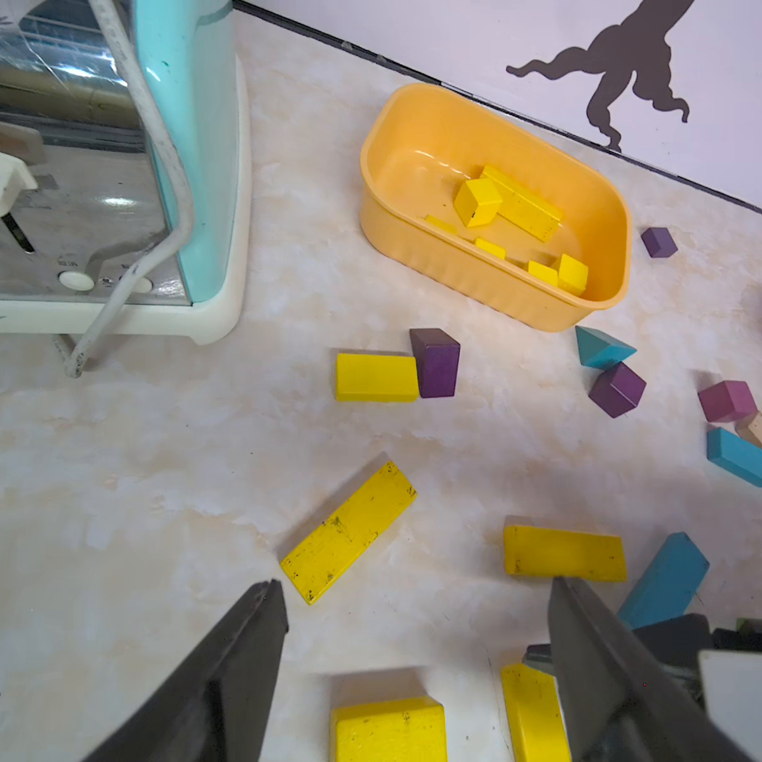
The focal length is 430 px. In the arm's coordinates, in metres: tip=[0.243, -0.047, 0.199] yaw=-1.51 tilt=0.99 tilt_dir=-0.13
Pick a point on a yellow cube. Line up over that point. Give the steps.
Yellow cube: pixel (394, 731)
Where the gripper would land: (327, 608)
Error right in the picture ≈ 0.036 m
Error up in the picture ≈ -0.052 m
Picture right, in the arm's axes = (cos(yaw), sin(yaw)) = (cos(-1.51), sin(-1.51)) = (0.061, -0.998)
Picture up, in the arm's axes = (-sin(yaw), cos(yaw)) = (0.998, 0.061)
Move = error right * picture right + error up * picture up = 0.036 * (0.061, -0.998) + (-0.052) * (0.998, 0.061) = (-0.050, -0.039) m
Target = tip + move = (0.243, -0.047) + (-0.050, -0.039) = (0.193, -0.086) m
Distance to move = sqrt((-0.050)^2 + (-0.039)^2) = 0.063 m
Lined up before moving (within 0.02 m)? 0.063 >= 0.02, so no
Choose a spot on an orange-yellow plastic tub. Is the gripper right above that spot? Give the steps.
Orange-yellow plastic tub: pixel (436, 136)
Where the gripper would land: (327, 608)
Error right in the picture ≈ 0.066 m
Error up in the picture ≈ 0.386 m
Picture right, in the arm's axes = (cos(yaw), sin(yaw)) = (cos(-1.51), sin(-1.51)) = (0.061, -0.998)
Picture up, in the arm's axes = (-sin(yaw), cos(yaw)) = (0.998, 0.061)
Move = error right * picture right + error up * picture up = 0.066 * (0.061, -0.998) + 0.386 * (0.998, 0.061) = (0.389, -0.042) m
Target = tip + move = (0.243, -0.047) + (0.389, -0.042) = (0.632, -0.089) m
Distance to move = sqrt(0.389^2 + (-0.042)^2) = 0.391 m
Lined up (within 0.02 m)? 0.391 >= 0.02, so no
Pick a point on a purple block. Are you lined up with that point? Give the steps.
Purple block: pixel (618, 387)
Where the gripper would land: (327, 608)
Error right in the picture ≈ 0.225 m
Error up in the picture ≈ 0.154 m
Picture right, in the arm's axes = (cos(yaw), sin(yaw)) = (cos(-1.51), sin(-1.51)) = (0.061, -0.998)
Picture up, in the arm's axes = (-sin(yaw), cos(yaw)) = (0.998, 0.061)
Move = error right * picture right + error up * picture up = 0.225 * (0.061, -0.998) + 0.154 * (0.998, 0.061) = (0.167, -0.215) m
Target = tip + move = (0.243, -0.047) + (0.167, -0.215) = (0.410, -0.262) m
Distance to move = sqrt(0.167^2 + (-0.215)^2) = 0.272 m
Lined up (within 0.02 m)? 0.272 >= 0.02, so no
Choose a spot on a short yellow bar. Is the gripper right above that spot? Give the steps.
Short yellow bar: pixel (542, 551)
Where the gripper would land: (327, 608)
Error right in the picture ≈ 0.142 m
Error up in the picture ≈ 0.032 m
Picture right, in the arm's axes = (cos(yaw), sin(yaw)) = (cos(-1.51), sin(-1.51)) = (0.061, -0.998)
Picture up, in the arm's axes = (-sin(yaw), cos(yaw)) = (0.998, 0.061)
Move = error right * picture right + error up * picture up = 0.142 * (0.061, -0.998) + 0.032 * (0.998, 0.061) = (0.041, -0.140) m
Target = tip + move = (0.243, -0.047) + (0.041, -0.140) = (0.284, -0.187) m
Distance to move = sqrt(0.041^2 + (-0.140)^2) = 0.146 m
Lined up (within 0.02 m)? 0.146 >= 0.02, so no
